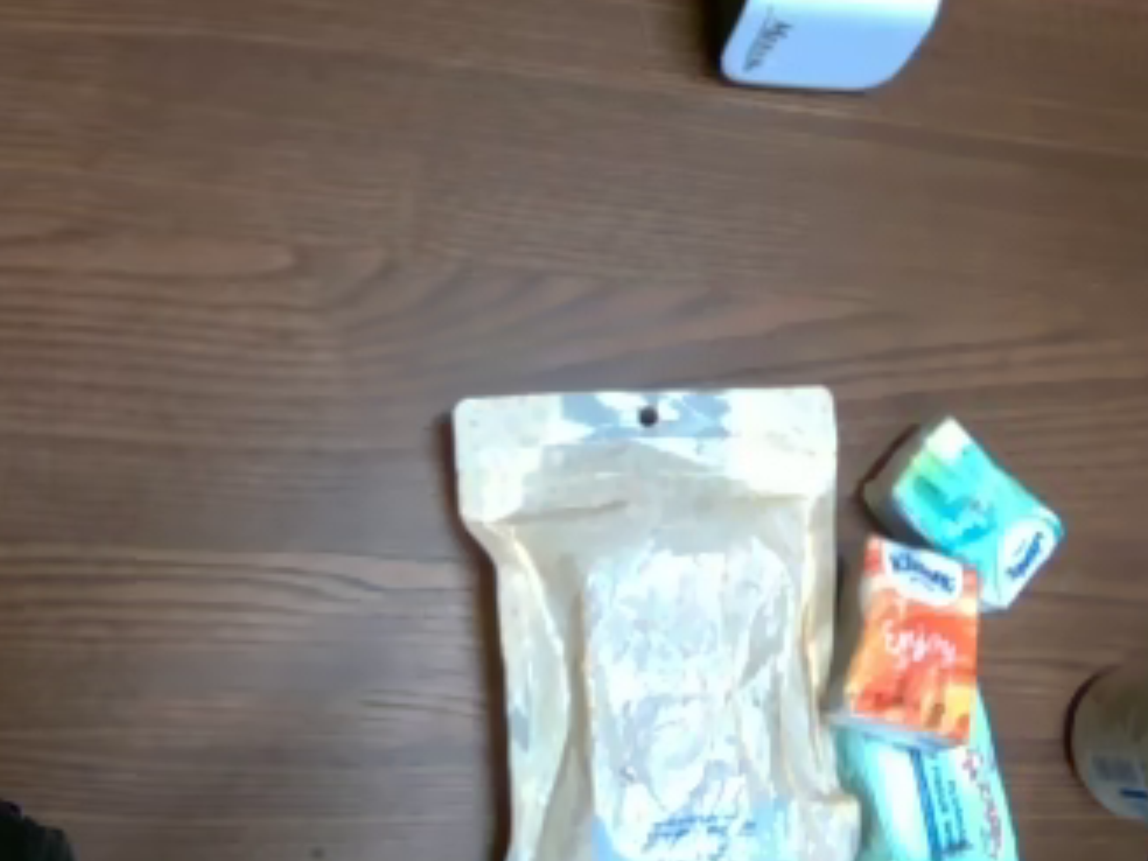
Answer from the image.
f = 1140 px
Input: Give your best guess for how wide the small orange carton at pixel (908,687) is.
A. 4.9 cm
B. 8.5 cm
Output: A. 4.9 cm
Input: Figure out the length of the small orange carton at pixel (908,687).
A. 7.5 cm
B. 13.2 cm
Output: A. 7.5 cm
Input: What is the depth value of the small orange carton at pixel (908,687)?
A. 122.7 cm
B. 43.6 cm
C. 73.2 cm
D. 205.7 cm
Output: B. 43.6 cm
